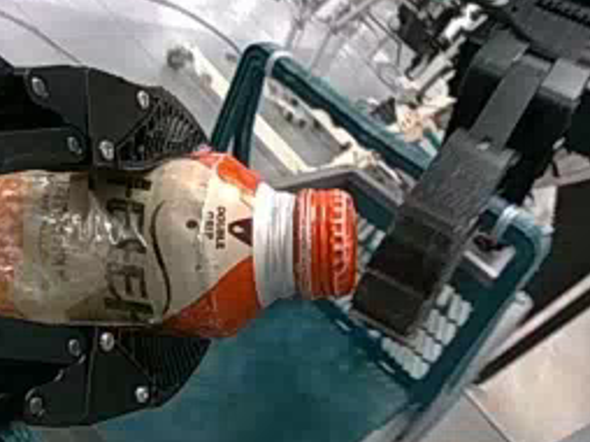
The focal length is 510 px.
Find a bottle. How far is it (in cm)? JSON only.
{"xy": [175, 247], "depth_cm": 13.4}
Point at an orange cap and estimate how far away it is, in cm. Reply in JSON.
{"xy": [326, 247], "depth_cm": 14.7}
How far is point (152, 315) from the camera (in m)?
0.139
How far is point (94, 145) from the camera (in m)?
0.131
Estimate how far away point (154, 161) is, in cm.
14.0
